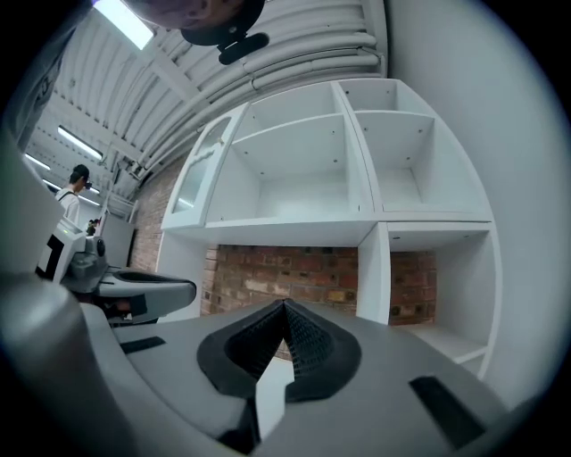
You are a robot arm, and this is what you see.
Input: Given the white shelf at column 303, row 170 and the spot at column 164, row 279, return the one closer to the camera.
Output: The spot at column 164, row 279.
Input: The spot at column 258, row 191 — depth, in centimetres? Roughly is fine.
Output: About 60 cm.
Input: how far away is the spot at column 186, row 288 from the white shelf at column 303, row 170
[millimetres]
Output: About 532 mm.
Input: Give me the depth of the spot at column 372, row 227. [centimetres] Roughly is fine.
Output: About 21 cm.
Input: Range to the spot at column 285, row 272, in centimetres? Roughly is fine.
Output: About 55 cm.
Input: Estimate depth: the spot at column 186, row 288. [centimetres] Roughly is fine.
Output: About 13 cm.
